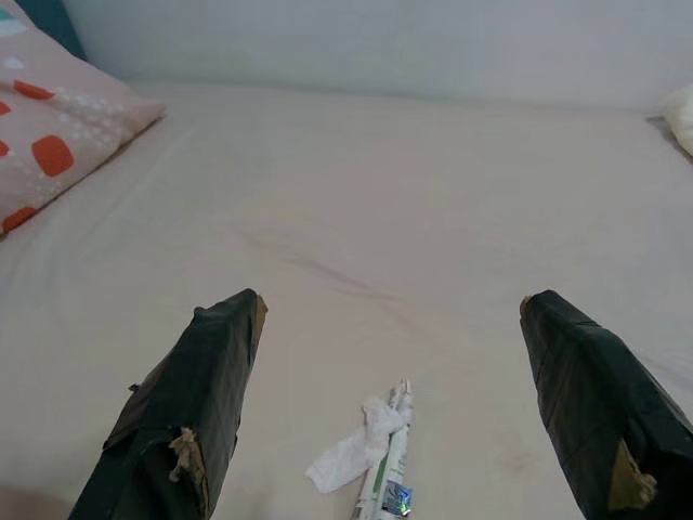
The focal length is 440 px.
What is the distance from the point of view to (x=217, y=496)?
0.250ft

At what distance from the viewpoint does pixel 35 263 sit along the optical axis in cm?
59.4

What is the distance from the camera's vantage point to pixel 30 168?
25.99 inches

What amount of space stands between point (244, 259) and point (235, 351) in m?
0.478

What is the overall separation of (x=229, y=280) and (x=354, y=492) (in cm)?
28.4

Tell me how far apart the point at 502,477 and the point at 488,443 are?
1.00 inches

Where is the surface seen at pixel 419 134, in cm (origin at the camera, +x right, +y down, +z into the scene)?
(12.9, -21.6, 78.6)

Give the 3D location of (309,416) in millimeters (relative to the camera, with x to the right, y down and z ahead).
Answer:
(-32, 135, 380)

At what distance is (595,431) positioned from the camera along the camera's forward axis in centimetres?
7.3

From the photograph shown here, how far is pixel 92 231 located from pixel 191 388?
2.170 feet

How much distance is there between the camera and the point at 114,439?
6.2 cm

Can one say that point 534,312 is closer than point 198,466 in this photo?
No

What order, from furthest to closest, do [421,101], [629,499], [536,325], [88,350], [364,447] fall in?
1. [421,101]
2. [88,350]
3. [364,447]
4. [536,325]
5. [629,499]

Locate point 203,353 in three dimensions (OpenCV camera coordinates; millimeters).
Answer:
(-24, 16, 74)

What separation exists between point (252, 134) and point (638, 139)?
2.171ft

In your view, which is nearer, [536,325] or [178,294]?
[536,325]

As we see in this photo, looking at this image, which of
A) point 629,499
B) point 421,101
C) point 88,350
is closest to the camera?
point 629,499

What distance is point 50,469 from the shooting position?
382 millimetres

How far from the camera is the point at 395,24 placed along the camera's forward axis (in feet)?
2.725

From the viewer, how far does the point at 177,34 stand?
3.068ft

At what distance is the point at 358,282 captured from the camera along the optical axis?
0.500 meters

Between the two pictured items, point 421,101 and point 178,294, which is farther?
point 421,101

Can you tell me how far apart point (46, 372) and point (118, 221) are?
0.253 metres
